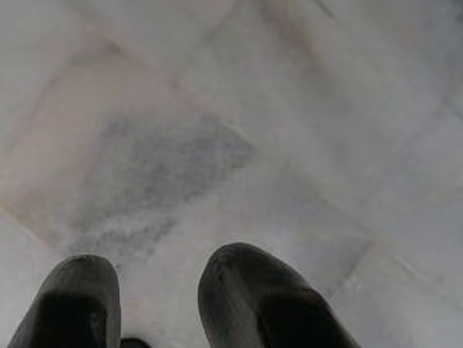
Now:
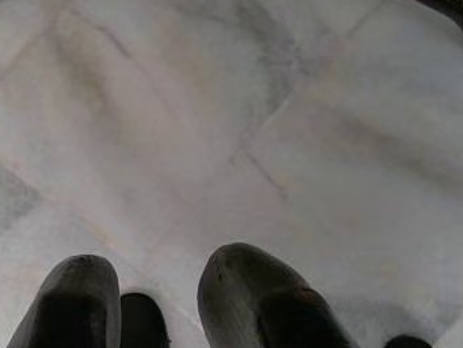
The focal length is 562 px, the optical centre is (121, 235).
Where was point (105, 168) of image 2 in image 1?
[315, 122]
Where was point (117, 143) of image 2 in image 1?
[325, 98]
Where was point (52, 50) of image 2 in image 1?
[259, 10]
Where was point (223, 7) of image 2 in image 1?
out of view
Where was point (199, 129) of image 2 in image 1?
[404, 85]
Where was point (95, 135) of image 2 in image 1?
[304, 91]
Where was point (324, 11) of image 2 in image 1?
out of view
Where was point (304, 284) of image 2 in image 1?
on the gripper
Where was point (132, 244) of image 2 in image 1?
[345, 194]
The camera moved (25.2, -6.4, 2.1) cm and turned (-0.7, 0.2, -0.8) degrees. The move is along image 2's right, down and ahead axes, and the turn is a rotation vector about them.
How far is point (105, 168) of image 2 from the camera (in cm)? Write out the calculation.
Match in image 1: (315, 122)
Lens distortion: small
Corrected for the turn = (315, 122) rotated by (0.7, -0.2, 0.8) degrees = (315, 118)
Disparity in x = 315 - 105 = 210 px
Pixels from centre = 315 - 121 = 194 px
Depth = (focal length * move right - pixels from centre * move ahead) / disparity = (562 * 25.2 - 194 * 2.1) / 210 = (14162.4 - 407.4) / 210 = 13755 / 210 = 65.5 cm
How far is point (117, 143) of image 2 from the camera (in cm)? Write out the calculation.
Match in image 1: (325, 98)
Lens distortion: small
Corrected for the turn = (325, 98) rotated by (0.7, -0.2, 0.8) degrees = (325, 94)
Disparity in x = 325 - 117 = 208 px
Pixels from centre = 325 - 121 = 204 px
Depth = (focal length * move right - pixels from centre * move ahead) / disparity = (562 * 25.2 - 204 * 2.1) / 208 = (14162.4 - 428.4) / 208 = 13734 / 208 = 66.0 cm
